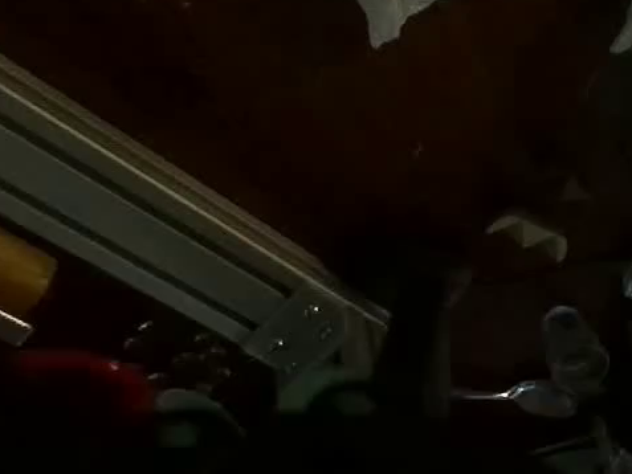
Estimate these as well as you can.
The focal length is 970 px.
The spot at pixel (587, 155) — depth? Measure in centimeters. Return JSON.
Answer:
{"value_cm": 75.2}
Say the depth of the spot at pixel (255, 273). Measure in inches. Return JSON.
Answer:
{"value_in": 29.2}
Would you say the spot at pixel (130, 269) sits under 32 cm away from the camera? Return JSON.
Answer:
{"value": false}
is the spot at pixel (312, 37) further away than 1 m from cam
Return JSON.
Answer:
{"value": false}
